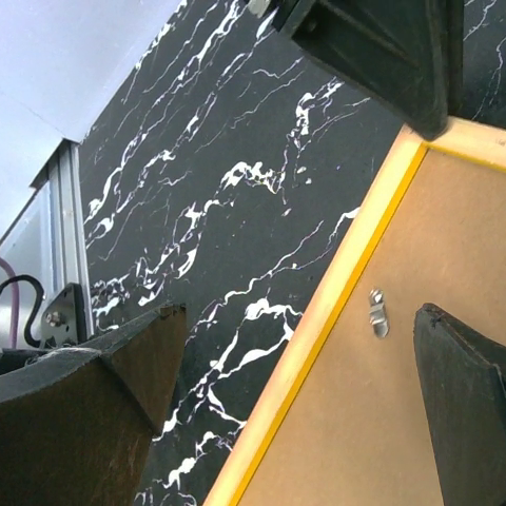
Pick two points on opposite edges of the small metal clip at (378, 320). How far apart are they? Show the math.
True size ≈ 2.3 cm
Edge pixels: (373, 290), (381, 338)
Apparent size = √((381 - 373)² + (338 - 290)²) = 49 px
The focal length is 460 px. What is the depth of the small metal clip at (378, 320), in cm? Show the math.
Distance = focal length · true size / apparent size = 460 · 2.3 / 49 = 21.6 cm
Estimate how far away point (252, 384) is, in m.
0.274
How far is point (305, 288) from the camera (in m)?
0.265
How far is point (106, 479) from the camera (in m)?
0.093
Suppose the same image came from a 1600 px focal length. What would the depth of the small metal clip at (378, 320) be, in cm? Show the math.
Distance = focal length · true size / apparent size = 1600 · 2.3 / 49 = 75.1 cm
